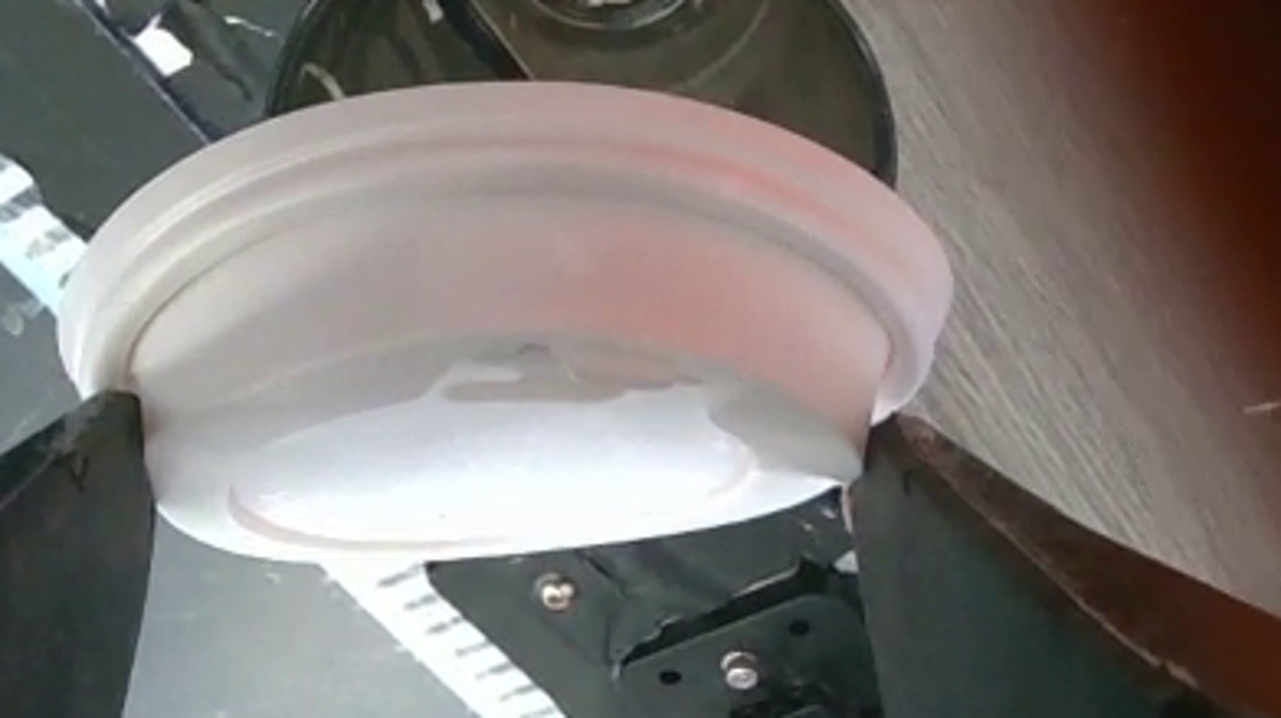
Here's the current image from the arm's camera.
Q1. How long is the white lid seen at (496,319)? Roughly is fine.
A1. Taking its longest dimension, the white lid seen at (496,319) measures about 9 centimeters.

